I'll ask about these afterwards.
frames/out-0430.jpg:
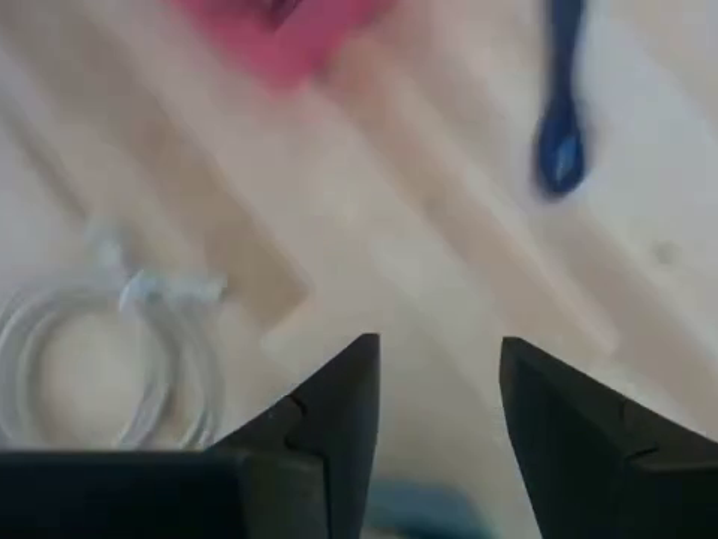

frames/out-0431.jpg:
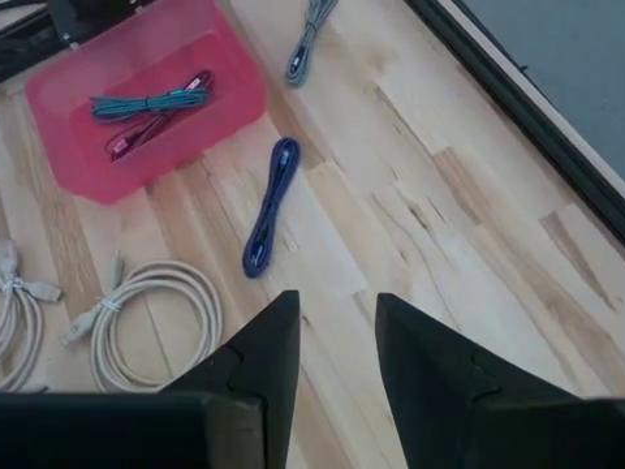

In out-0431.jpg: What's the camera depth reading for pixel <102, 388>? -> approx. 432 millimeters
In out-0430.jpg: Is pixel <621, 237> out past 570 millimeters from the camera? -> no
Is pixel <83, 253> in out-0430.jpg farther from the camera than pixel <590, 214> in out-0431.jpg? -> no
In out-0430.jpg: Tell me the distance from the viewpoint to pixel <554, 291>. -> approx. 298 millimeters
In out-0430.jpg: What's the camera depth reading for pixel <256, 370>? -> approx. 340 millimeters
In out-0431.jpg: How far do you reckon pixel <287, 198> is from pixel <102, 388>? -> approx. 281 millimeters
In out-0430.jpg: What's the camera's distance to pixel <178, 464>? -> approx. 36 millimeters
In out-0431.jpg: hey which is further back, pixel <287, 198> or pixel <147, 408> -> pixel <287, 198>
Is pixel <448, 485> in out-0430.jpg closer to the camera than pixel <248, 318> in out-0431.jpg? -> yes
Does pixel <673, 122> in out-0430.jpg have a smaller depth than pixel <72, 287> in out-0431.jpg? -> yes
